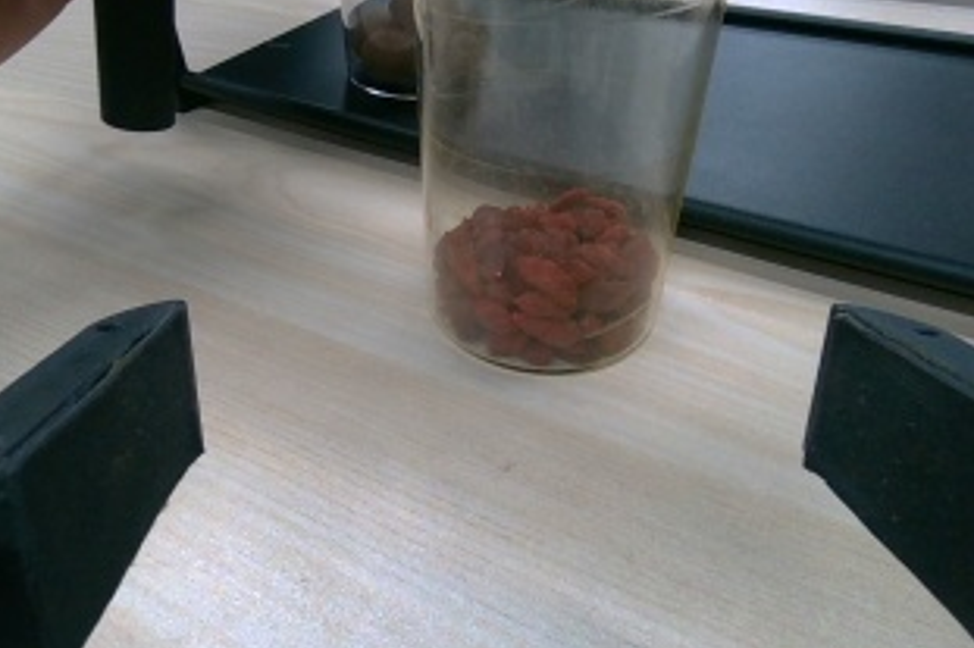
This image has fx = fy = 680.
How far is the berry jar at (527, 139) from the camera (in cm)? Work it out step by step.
True span ≈ 6.1 cm
Endpoints: (421, 139), (693, 139)
Apparent span = 693 - 421 = 272 px
Depth = focal length × true span / apparent span = 680 × 6.1 / 272 = 15.2 cm
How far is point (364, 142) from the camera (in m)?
0.27
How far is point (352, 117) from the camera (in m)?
0.26
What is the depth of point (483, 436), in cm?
16.0
